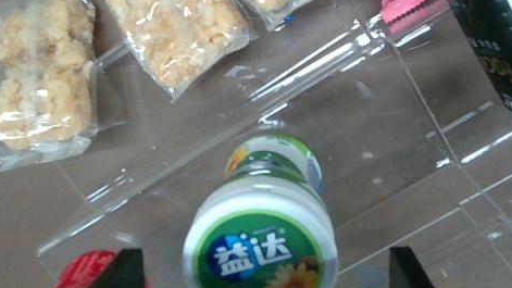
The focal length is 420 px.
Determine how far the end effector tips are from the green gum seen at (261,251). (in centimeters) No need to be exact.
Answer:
about 1 centimetre
